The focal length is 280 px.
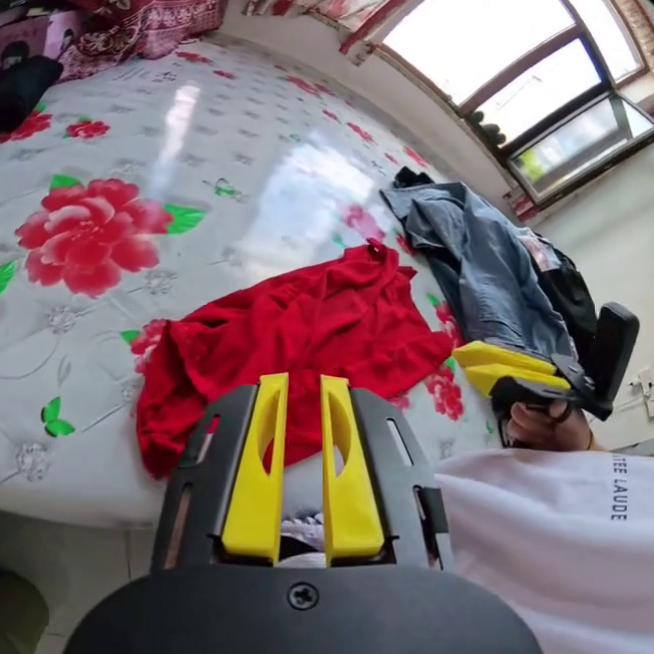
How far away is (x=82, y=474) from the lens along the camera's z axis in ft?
0.532

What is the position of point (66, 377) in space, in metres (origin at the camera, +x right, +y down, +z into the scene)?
(-0.246, 0.036, 0.193)

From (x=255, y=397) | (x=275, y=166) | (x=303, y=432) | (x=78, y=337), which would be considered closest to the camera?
(x=255, y=397)

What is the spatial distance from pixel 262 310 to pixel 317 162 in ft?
1.816

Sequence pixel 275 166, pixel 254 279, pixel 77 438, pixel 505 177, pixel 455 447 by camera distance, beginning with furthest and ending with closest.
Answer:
1. pixel 505 177
2. pixel 275 166
3. pixel 455 447
4. pixel 254 279
5. pixel 77 438

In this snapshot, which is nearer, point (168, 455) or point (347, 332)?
point (168, 455)

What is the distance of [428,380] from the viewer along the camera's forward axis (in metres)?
0.529

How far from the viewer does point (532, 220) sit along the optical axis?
7.156 feet

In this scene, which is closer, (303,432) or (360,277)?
(303,432)

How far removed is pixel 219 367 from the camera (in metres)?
0.291

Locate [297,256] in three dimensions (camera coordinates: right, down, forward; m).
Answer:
(-0.049, -0.119, 0.468)

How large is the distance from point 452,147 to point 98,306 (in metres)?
2.431

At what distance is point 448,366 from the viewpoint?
60.0 centimetres

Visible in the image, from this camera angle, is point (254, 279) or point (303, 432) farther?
point (254, 279)

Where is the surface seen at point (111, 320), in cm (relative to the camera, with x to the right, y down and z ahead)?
(-22.7, -1.6, 24.9)

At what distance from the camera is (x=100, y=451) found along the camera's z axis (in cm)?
18.2

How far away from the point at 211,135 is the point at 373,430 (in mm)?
671

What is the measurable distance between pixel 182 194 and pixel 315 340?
310 millimetres

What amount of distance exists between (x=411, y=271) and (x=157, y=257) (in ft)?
1.673

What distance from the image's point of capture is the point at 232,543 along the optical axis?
51 millimetres

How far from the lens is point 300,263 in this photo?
464mm

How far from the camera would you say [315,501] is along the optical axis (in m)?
0.282

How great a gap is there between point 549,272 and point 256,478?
1061mm
